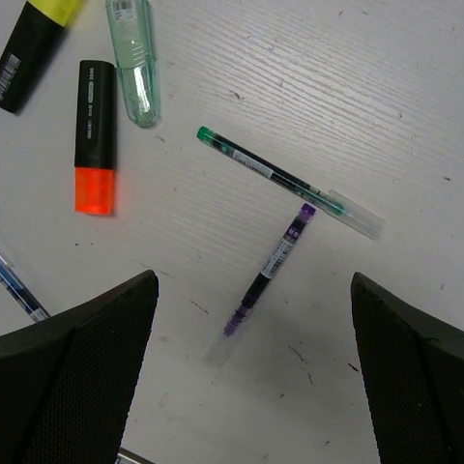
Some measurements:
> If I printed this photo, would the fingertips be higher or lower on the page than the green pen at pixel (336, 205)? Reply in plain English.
The fingertips are lower in the photo.
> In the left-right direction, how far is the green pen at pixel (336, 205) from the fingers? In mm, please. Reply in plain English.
About 52 mm right, I think.
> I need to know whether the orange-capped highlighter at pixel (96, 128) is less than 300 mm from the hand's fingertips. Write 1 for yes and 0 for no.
1
